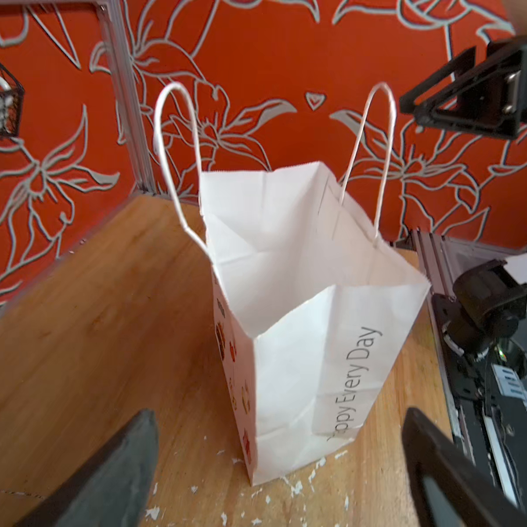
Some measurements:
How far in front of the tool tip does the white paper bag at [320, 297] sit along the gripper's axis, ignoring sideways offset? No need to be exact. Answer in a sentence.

In the gripper's forward direction, the gap from the tips to the white paper bag at [320, 297] measures 11 centimeters.

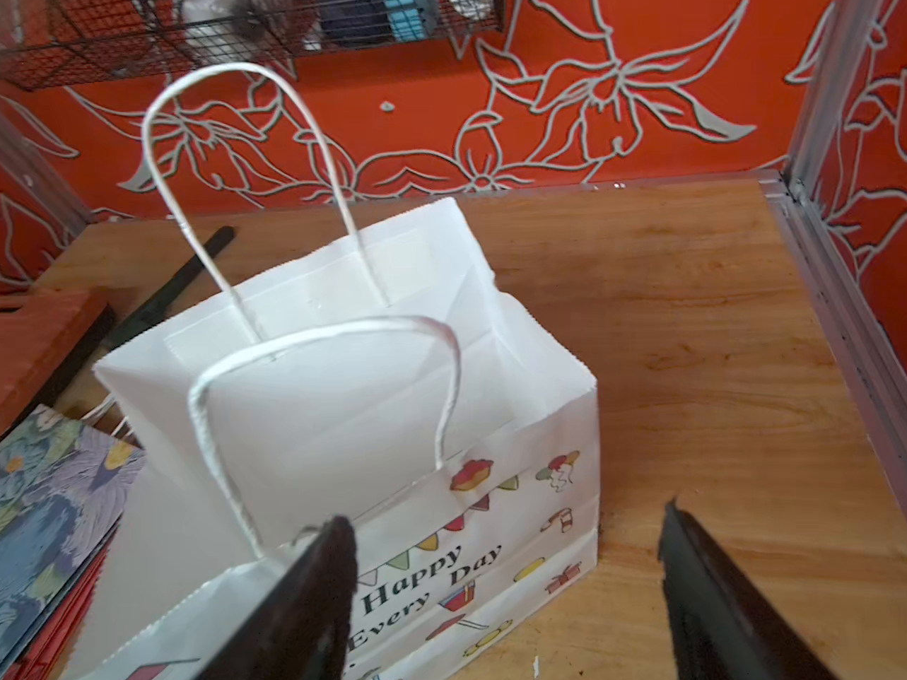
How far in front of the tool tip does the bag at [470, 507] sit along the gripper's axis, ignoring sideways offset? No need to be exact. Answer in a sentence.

In the gripper's forward direction, the gap from the tips to the bag at [470, 507] measures 9 centimeters.

